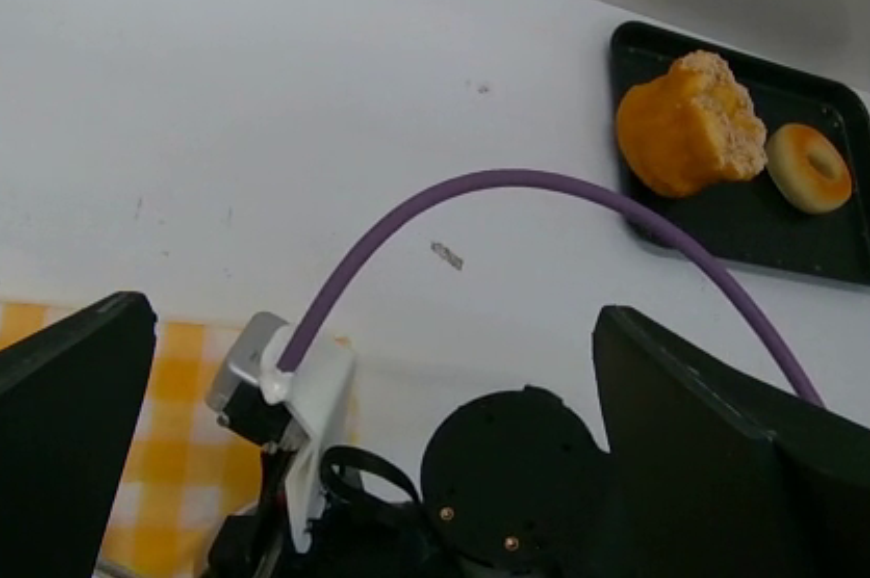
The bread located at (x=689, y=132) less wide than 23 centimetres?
yes
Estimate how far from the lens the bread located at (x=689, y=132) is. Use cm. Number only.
69.5
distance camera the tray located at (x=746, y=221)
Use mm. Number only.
803
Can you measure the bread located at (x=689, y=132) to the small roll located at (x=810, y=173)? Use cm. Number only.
21.3
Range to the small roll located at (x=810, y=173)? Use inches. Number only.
32.4
